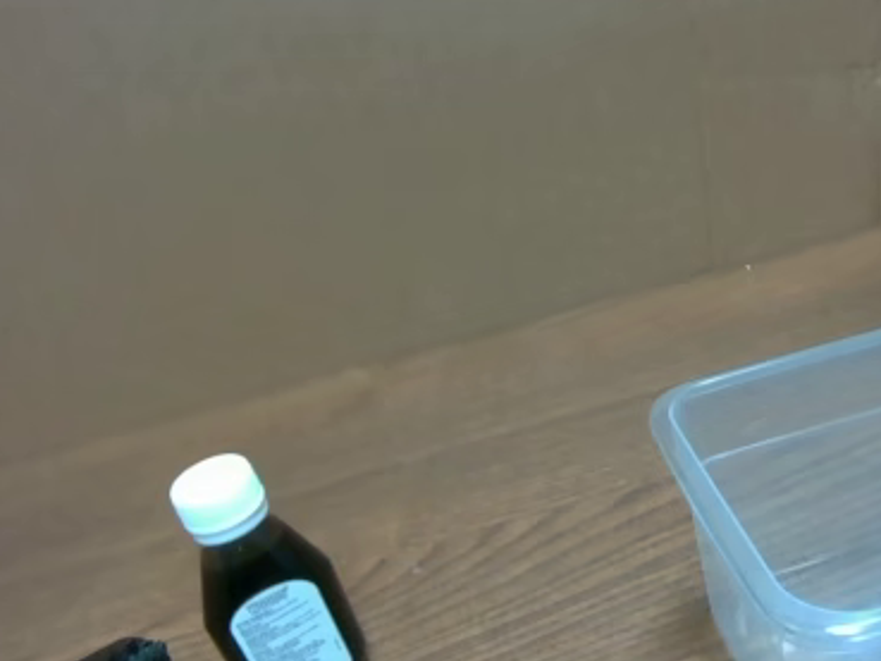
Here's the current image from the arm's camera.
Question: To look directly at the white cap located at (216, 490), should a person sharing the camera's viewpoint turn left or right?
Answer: Left.

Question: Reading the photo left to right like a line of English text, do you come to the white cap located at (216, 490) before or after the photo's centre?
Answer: Before.

